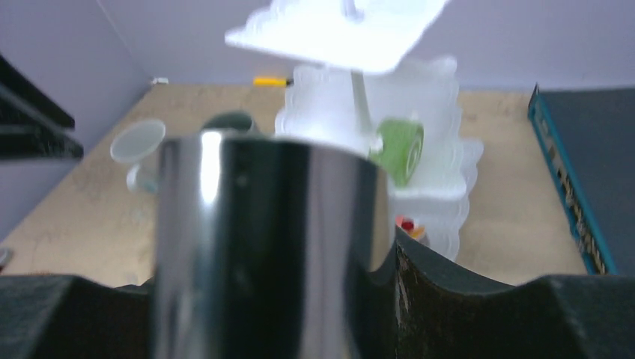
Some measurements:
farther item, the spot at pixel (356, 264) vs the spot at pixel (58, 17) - The spot at pixel (58, 17).
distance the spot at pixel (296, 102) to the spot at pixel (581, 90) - 0.40m.
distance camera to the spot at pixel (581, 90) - 0.45m.
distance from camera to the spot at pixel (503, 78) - 0.56m.
